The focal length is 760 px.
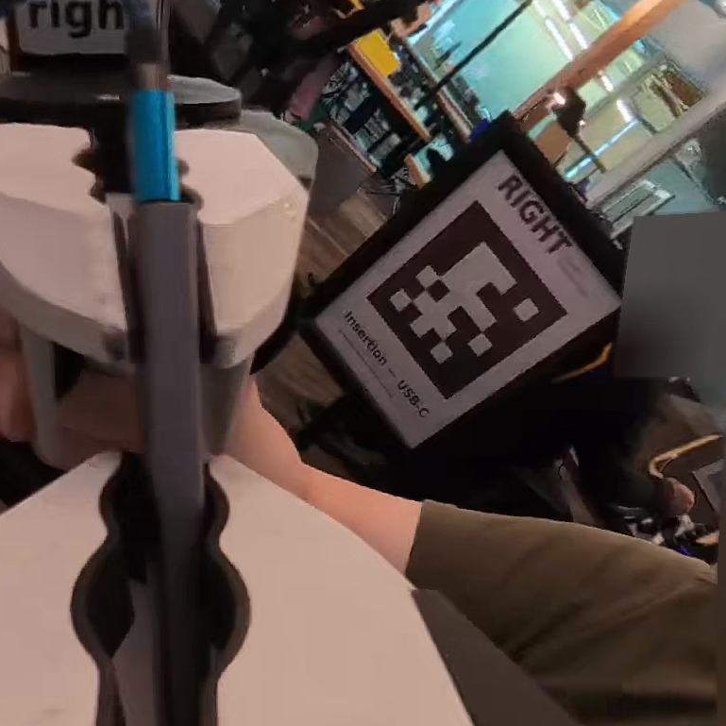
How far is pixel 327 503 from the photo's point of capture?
468mm

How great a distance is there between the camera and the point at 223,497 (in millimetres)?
110

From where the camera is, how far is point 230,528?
0.335 ft

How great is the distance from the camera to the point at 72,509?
0.101 m

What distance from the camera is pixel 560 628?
0.444m

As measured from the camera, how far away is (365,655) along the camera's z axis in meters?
0.083

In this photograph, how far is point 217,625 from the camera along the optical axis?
0.098 metres

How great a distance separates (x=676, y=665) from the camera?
0.428 m

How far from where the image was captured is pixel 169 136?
112 mm
